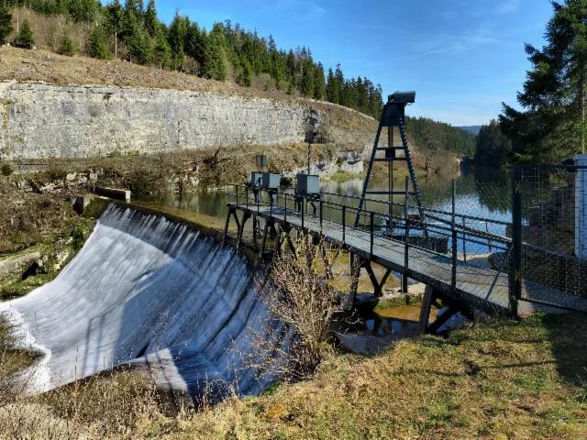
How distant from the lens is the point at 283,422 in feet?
17.7

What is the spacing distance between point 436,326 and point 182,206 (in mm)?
27011

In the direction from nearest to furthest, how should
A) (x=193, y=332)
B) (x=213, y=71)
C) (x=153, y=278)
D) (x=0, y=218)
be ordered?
(x=193, y=332) < (x=153, y=278) < (x=0, y=218) < (x=213, y=71)

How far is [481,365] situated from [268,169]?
49.6 meters

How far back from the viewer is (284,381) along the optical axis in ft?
25.1

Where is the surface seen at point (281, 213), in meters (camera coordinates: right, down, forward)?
(-0.42, -0.23, 15.39)

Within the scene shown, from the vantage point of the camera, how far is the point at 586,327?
666 centimetres

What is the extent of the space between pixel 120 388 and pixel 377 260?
6382 mm

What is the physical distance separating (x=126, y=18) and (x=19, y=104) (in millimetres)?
32184

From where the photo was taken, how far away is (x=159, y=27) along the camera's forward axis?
68.2 meters

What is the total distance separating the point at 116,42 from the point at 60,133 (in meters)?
27.8

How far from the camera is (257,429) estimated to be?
5.31 meters

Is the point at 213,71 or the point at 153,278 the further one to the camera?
the point at 213,71

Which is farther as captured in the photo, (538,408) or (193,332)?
(193,332)

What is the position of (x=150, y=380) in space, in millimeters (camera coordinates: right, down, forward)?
(-3351, 3777, 10822)

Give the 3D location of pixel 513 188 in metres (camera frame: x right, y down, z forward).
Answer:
(3.41, -0.49, 7.23)

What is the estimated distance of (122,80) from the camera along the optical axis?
45935 mm

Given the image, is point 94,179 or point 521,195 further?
point 94,179

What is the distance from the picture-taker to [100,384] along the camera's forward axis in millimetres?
10233

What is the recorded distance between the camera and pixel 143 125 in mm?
45180

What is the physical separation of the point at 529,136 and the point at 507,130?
4.47 ft

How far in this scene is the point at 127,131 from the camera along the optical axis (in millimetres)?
43575

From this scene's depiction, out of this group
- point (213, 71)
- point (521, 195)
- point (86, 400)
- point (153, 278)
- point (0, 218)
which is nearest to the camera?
point (521, 195)
